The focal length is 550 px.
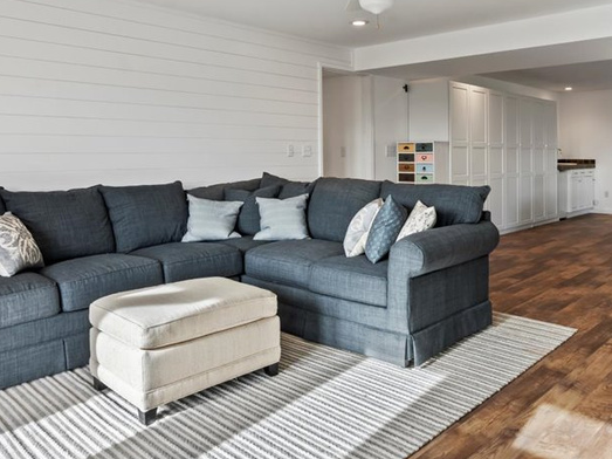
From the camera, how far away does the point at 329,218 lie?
4138 millimetres

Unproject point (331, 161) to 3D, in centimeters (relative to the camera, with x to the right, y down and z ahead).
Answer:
(32, -84, 662)

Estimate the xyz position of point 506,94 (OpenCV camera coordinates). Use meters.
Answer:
(2.80, -1.89, 7.42)

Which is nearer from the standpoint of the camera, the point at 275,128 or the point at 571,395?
the point at 571,395

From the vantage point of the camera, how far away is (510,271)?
521 cm

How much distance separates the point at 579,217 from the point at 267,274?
7221mm

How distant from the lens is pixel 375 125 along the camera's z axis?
643cm

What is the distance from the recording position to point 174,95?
4.57 m

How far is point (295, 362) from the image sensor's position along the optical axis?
314 cm

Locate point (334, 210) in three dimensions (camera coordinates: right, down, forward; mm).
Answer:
(217, -156, 4132)

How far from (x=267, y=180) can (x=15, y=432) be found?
2713 mm

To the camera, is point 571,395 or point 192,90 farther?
point 192,90

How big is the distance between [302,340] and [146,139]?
210cm

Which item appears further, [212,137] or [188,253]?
[212,137]

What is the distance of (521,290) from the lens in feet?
14.7

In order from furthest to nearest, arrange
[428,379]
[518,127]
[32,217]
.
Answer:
[518,127], [32,217], [428,379]

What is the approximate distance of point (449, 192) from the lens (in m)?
3.55

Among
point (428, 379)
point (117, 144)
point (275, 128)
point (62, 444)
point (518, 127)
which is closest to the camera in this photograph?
point (62, 444)

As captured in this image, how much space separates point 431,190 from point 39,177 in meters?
2.69

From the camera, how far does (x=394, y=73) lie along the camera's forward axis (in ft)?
19.8

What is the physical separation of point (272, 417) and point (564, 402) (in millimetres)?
1316

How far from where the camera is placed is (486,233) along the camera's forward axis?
11.1 ft

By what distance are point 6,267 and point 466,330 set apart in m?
2.58
